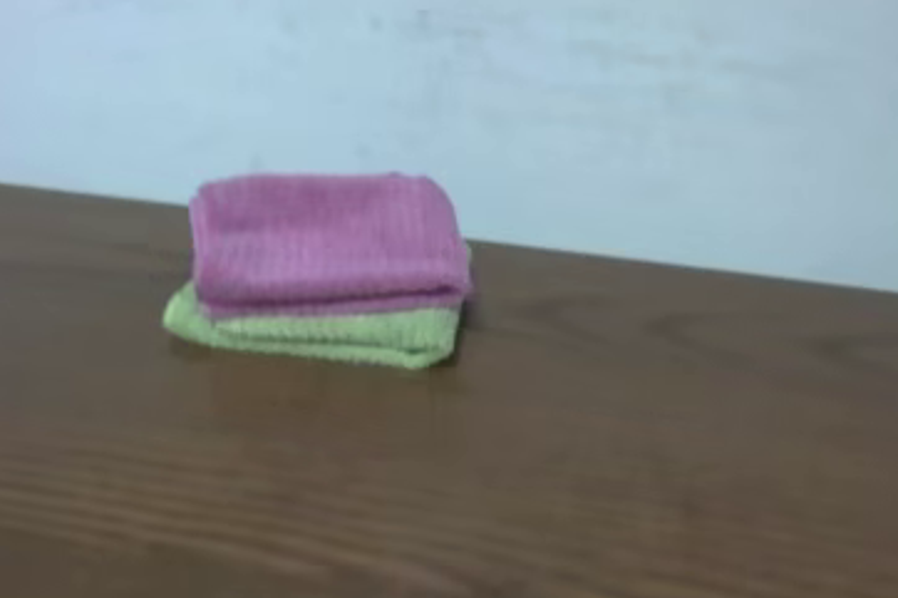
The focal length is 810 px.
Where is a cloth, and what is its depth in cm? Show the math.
Location: (383, 338)
Edge pixels: (164, 313), (456, 340)
Span in pixels = sqrt((456 - 164)^2 + (340 - 313)^2) = 293 px
Actual span ≈ 16.9 cm
Distance = focal length * actual span / span in pixels = 810 * 16.9 / 293 = 46.7 cm
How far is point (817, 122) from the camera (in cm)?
60.1
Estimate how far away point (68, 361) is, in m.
0.443
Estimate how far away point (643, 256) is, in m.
0.667
